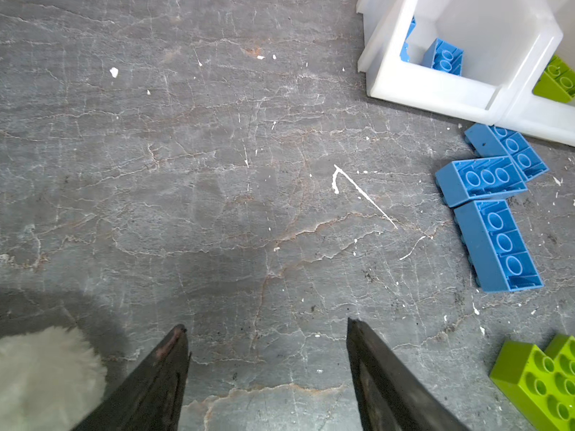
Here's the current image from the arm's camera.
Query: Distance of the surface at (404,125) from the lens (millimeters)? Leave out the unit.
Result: 242
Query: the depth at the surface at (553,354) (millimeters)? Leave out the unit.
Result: 193
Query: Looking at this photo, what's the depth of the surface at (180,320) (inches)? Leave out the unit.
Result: 5.8
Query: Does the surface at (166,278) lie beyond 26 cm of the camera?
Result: no
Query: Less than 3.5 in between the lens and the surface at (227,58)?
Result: no
